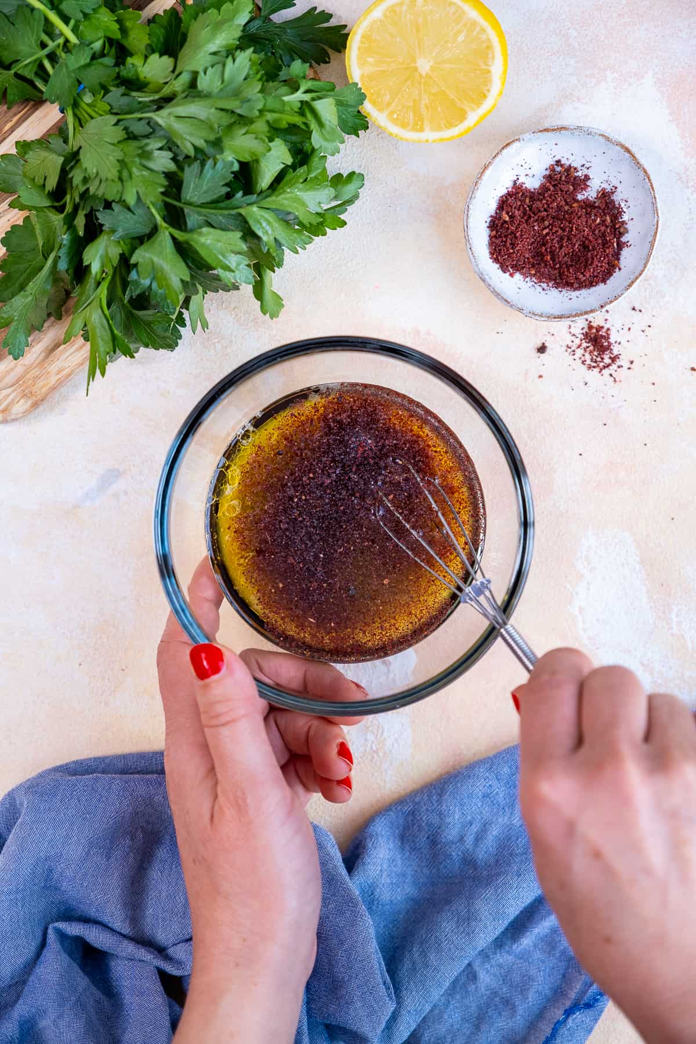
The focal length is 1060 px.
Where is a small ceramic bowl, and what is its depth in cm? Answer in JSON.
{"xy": [531, 172], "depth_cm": 44.4}
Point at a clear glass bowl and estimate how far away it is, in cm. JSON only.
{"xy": [364, 369], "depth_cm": 42.6}
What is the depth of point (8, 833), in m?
0.462
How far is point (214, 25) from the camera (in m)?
0.362
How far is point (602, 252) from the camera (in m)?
0.437
